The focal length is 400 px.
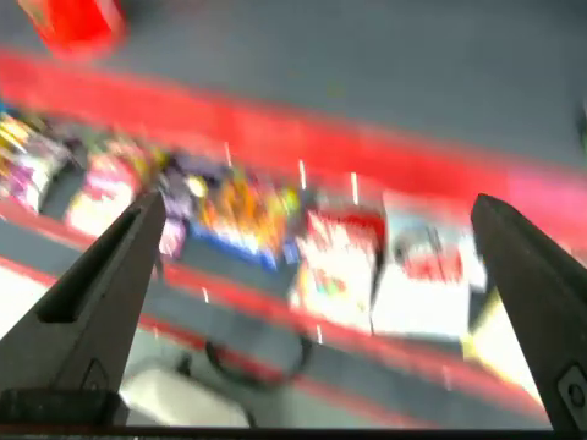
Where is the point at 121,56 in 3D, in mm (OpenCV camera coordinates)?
(-123, -117, 287)

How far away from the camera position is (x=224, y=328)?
0.96 meters

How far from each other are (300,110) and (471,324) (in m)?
0.46

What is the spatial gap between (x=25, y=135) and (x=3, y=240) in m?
0.53

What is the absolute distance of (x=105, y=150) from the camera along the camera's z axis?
743 mm

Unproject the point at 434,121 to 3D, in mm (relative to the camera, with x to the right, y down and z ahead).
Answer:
(82, -57, 236)

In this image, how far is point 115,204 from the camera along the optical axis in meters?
0.71

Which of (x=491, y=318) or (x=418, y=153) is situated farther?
(x=491, y=318)

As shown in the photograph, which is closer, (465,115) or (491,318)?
(465,115)

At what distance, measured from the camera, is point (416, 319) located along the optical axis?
1.943 feet

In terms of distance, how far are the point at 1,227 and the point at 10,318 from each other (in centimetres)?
26.7

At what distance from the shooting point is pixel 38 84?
315mm

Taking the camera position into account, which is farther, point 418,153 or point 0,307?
point 0,307

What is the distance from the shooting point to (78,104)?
311 mm

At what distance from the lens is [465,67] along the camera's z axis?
258 mm

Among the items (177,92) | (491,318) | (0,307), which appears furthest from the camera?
(0,307)

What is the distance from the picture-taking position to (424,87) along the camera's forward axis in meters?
0.25

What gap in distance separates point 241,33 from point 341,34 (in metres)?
0.07

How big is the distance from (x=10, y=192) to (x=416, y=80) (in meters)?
0.78

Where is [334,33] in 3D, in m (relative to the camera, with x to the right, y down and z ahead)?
(0.029, -0.130, 0.284)

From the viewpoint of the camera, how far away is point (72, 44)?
296 millimetres

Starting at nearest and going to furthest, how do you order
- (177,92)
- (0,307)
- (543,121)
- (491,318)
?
(543,121), (177,92), (491,318), (0,307)

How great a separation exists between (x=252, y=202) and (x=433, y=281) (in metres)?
0.31
